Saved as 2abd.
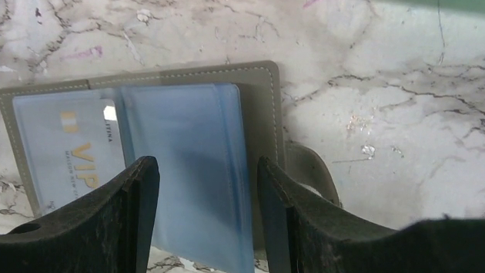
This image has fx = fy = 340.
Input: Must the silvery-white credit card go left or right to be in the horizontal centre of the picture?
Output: Right.
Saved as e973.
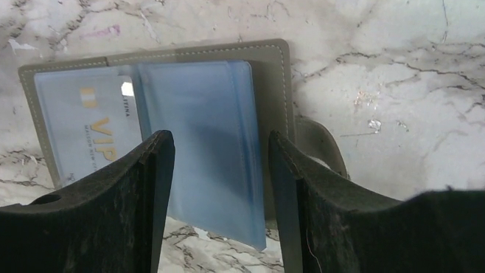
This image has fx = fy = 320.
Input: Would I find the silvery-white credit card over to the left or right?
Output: Left.
